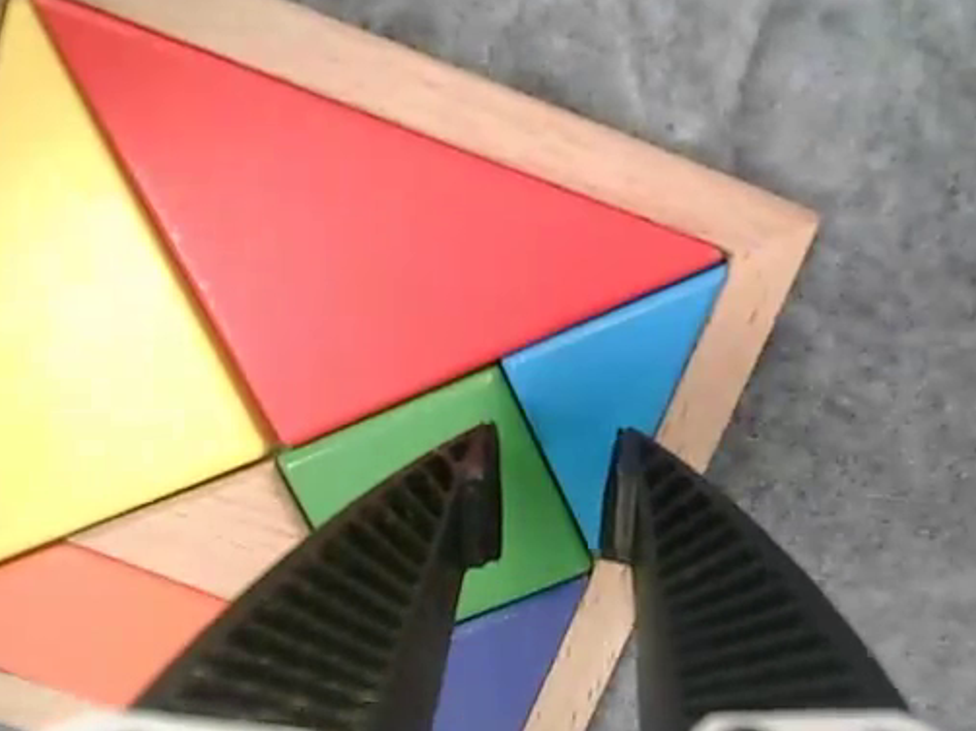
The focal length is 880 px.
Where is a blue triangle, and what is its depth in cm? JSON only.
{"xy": [618, 365], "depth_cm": 13.5}
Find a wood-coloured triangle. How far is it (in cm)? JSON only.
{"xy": [198, 530], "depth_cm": 14.0}
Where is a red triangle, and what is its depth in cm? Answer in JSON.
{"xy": [363, 239], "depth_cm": 13.0}
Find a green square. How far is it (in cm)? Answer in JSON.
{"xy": [367, 456], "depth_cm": 13.6}
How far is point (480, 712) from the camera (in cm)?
15.1
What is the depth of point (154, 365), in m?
0.134
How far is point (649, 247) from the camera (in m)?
0.130
